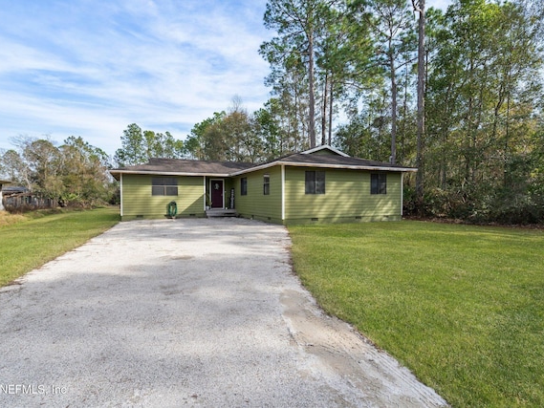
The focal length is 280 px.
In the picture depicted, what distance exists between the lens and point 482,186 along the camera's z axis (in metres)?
11.5

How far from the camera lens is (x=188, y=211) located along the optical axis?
44.5 ft

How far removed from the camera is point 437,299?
3.14 meters

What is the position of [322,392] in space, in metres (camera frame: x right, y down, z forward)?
(0.31, 1.14, 1.70)

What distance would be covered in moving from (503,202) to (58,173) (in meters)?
32.4

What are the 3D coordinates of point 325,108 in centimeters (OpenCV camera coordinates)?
(418, -750, 2195)

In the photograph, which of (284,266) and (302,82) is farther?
(302,82)

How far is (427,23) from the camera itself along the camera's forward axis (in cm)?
1517

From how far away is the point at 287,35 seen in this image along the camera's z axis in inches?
702

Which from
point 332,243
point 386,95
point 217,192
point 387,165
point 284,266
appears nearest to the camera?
point 284,266

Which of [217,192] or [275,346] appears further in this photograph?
[217,192]

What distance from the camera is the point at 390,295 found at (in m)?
3.26

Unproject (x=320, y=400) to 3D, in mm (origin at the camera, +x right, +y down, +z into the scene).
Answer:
(281, 1143, 1623)

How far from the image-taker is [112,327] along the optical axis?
8.20 ft

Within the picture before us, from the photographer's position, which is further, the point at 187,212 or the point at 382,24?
the point at 382,24

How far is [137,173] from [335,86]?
16343 mm

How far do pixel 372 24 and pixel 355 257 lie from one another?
1686 cm

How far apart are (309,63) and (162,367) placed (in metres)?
19.0

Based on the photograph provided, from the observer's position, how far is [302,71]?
67.0ft

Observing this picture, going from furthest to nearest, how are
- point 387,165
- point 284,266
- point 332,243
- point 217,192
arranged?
1. point 217,192
2. point 387,165
3. point 332,243
4. point 284,266

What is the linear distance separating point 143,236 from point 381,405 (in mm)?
7545

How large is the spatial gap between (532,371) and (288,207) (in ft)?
28.2

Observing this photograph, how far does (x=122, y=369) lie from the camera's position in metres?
1.88
